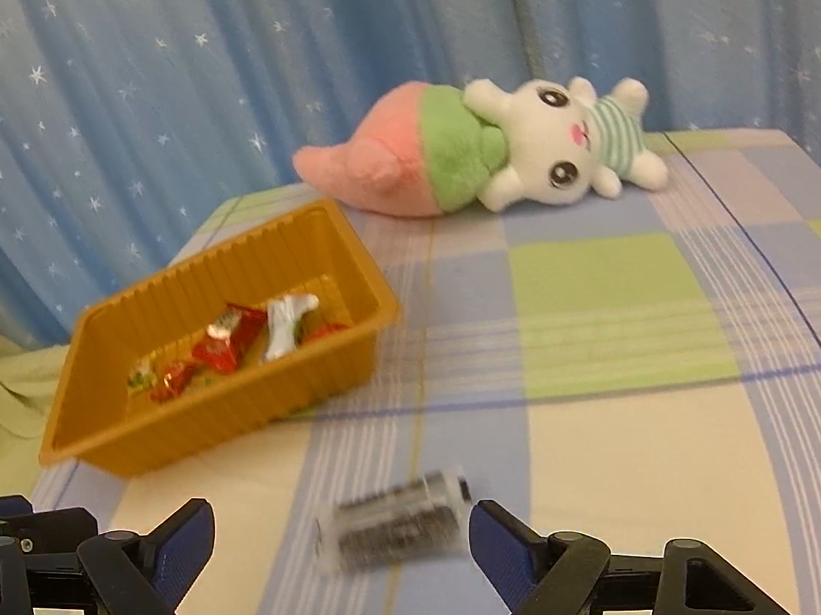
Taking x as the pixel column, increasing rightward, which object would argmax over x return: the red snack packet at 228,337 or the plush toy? the plush toy
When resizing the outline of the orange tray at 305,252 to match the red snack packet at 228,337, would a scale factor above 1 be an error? yes
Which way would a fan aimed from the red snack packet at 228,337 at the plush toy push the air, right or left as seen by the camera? right
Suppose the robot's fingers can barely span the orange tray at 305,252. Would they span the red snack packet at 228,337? yes
